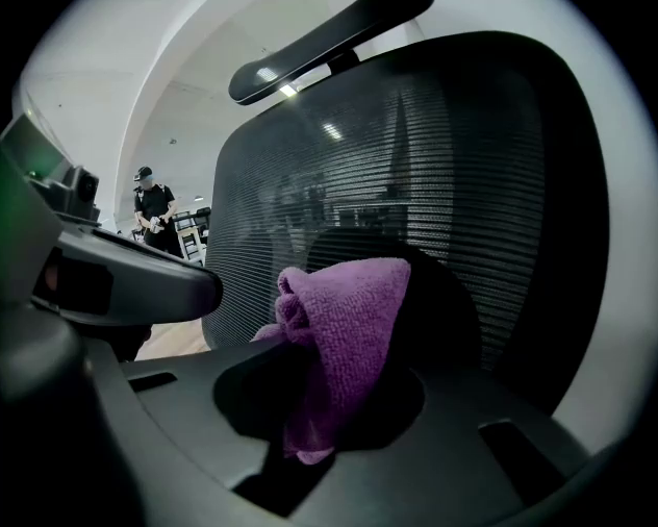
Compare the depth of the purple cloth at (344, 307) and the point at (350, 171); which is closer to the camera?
the purple cloth at (344, 307)
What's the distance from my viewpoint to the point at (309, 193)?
around 13.1 cm
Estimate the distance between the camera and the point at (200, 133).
around 233.8 cm
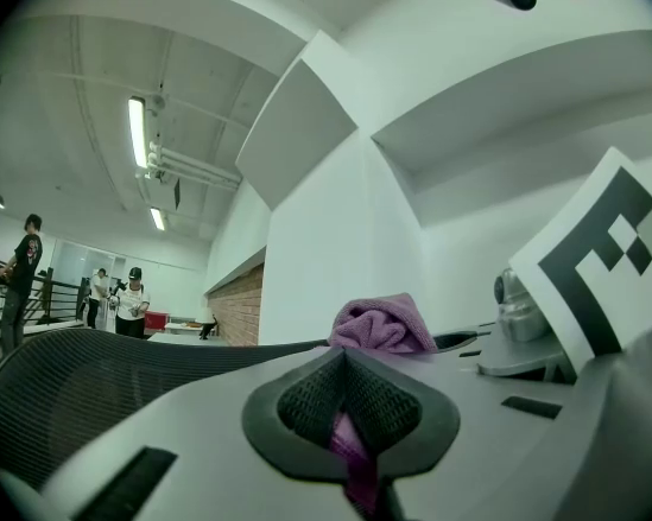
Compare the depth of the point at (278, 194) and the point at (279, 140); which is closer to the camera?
the point at (279, 140)
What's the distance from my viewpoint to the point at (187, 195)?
around 279.9 cm
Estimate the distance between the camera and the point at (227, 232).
around 204.0 cm
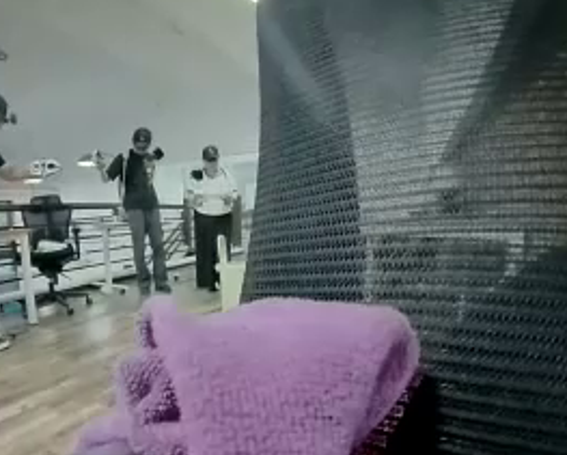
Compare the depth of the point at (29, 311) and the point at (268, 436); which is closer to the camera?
the point at (268, 436)
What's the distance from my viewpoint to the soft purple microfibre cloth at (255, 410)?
around 6.0 cm
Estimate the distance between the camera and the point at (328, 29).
around 17.5 cm
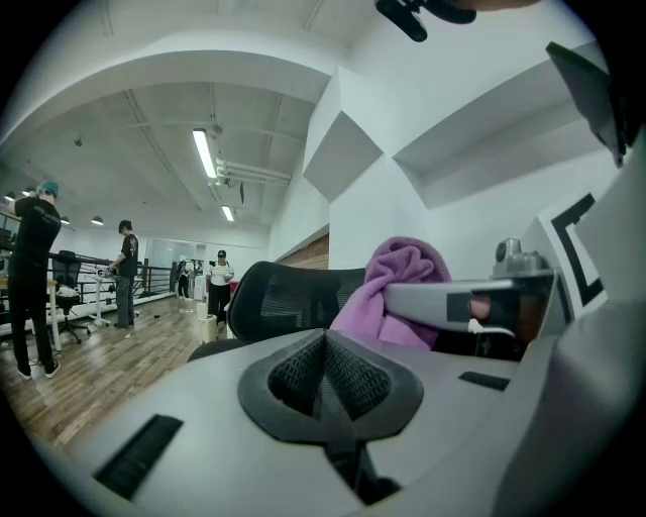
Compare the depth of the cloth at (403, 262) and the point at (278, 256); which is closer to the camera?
the cloth at (403, 262)
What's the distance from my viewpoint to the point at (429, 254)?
around 11.1 cm
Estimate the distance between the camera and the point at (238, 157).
around 234.8 cm
